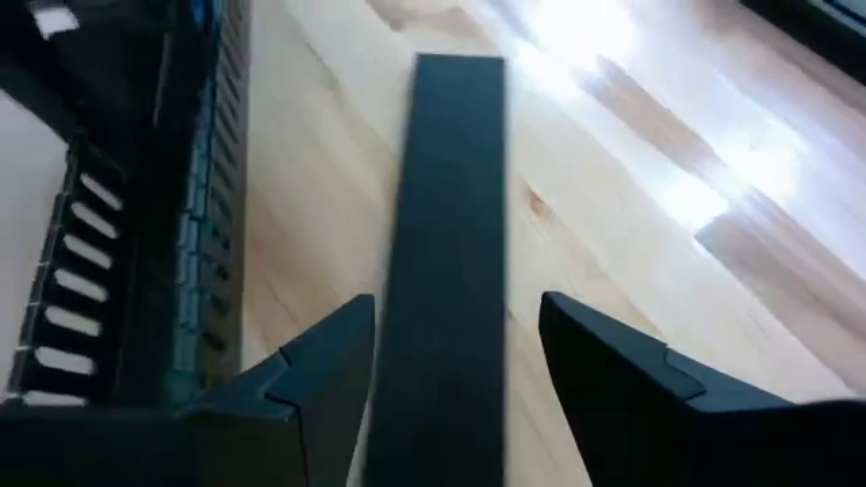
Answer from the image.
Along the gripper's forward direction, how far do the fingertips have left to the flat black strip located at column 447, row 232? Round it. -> 9 cm
